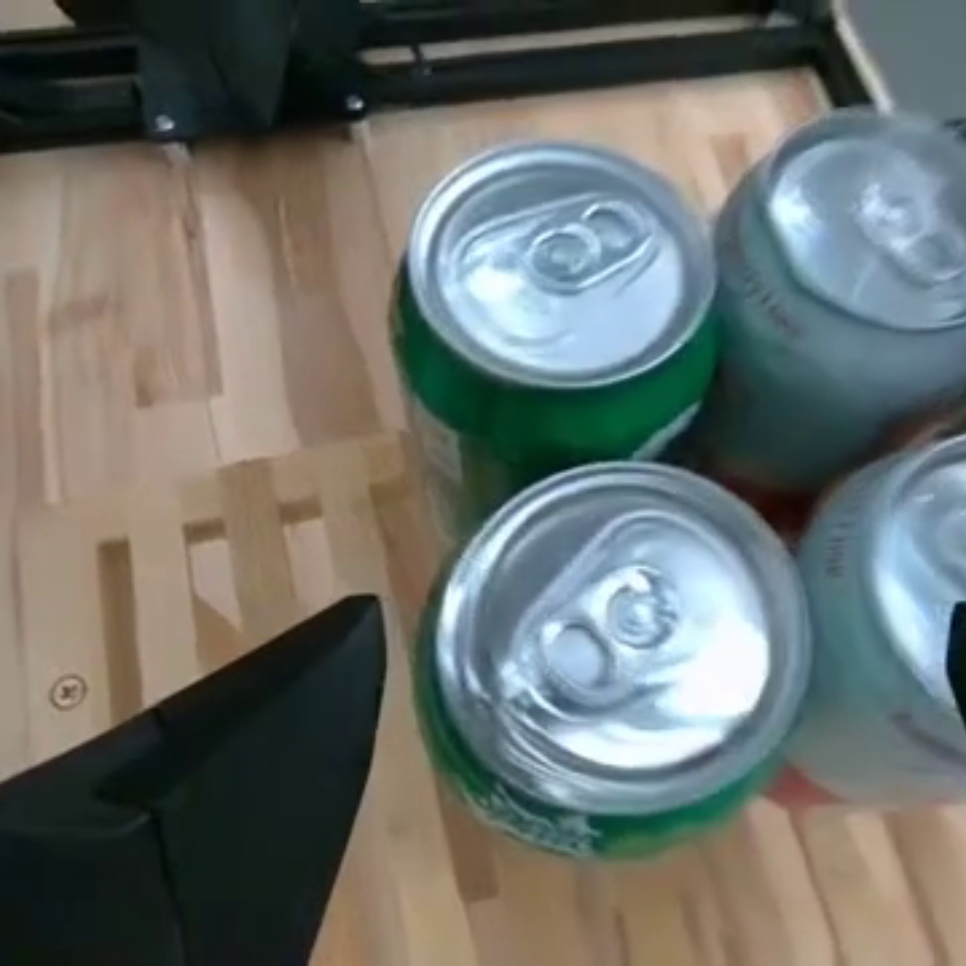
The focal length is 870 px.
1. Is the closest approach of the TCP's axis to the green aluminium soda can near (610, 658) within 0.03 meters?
Yes.
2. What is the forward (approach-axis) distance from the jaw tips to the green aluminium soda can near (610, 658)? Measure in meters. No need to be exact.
Around 0.01 meters.
